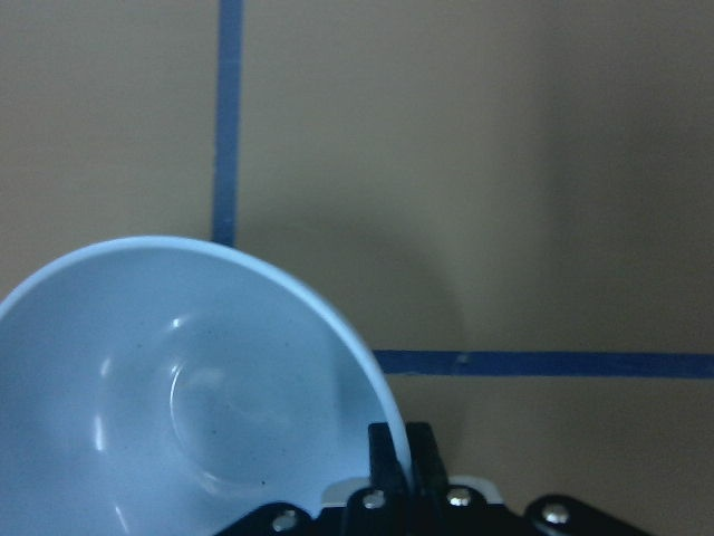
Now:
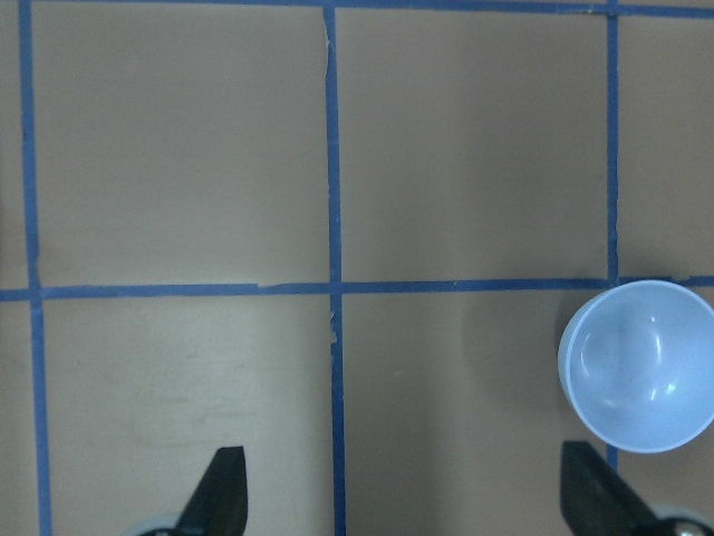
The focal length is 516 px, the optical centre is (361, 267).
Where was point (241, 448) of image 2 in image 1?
on the gripper
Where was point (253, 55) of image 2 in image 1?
out of view
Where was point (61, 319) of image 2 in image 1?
out of view
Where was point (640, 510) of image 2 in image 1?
on the gripper
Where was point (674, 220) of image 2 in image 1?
out of view
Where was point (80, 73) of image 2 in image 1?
out of view
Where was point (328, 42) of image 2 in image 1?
out of view
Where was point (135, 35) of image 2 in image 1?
out of view
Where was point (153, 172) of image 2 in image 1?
out of view
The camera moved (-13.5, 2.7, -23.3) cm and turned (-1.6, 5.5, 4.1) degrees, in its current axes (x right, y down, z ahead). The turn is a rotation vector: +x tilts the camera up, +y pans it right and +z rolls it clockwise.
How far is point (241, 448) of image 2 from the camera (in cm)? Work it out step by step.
In image 1: it moves with the camera, so can't triangulate
Estimated depth ≈ 14.4 cm
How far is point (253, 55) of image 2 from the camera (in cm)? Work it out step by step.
In image 1: out of view, so can't triangulate
Estimated depth ≈ 42.6 cm
